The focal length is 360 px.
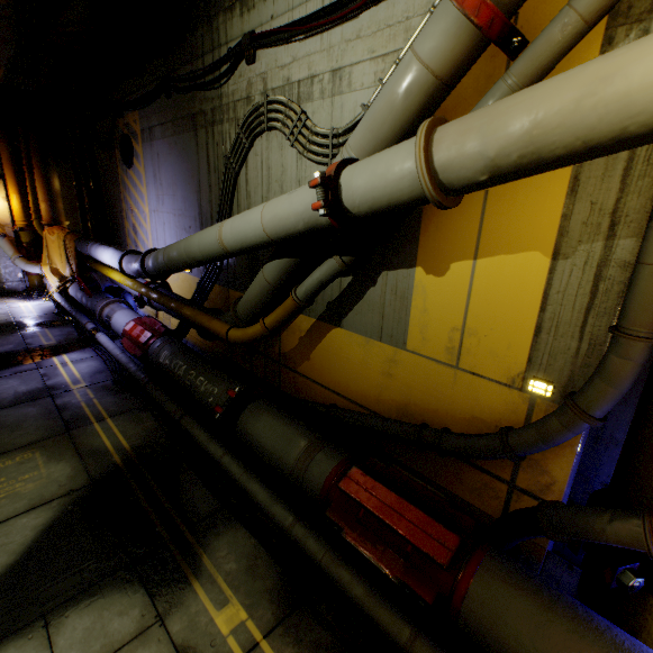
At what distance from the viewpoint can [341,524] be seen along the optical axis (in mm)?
3733

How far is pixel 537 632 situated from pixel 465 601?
505 mm

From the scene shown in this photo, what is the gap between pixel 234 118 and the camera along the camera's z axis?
19.5 ft

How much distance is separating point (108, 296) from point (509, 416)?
11071mm

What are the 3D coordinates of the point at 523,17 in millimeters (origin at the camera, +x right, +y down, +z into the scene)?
(1606, -2526, 2932)

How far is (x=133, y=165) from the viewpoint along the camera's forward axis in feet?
31.0

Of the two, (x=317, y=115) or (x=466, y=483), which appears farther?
(x=317, y=115)

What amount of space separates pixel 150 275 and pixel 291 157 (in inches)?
145

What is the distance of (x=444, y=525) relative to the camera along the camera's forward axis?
3.33 m

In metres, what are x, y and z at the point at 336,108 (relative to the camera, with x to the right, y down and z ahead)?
(0.12, -2.70, 4.42)

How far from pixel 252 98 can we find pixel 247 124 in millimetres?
378

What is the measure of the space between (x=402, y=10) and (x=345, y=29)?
2.57 feet

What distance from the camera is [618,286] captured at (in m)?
2.86

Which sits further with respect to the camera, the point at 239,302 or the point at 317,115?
the point at 239,302

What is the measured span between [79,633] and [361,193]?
4.48 metres

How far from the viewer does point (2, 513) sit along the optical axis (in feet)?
13.9

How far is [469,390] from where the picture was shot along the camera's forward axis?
155 inches

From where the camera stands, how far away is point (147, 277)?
687 centimetres

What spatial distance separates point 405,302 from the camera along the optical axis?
4284 mm

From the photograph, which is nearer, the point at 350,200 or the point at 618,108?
the point at 618,108

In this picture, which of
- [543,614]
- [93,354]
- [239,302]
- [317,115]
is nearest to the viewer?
[543,614]

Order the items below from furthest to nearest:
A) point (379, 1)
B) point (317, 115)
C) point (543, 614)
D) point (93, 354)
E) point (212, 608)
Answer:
1. point (93, 354)
2. point (317, 115)
3. point (379, 1)
4. point (212, 608)
5. point (543, 614)

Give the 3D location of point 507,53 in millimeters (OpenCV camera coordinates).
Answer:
(1407, -2127, 2795)
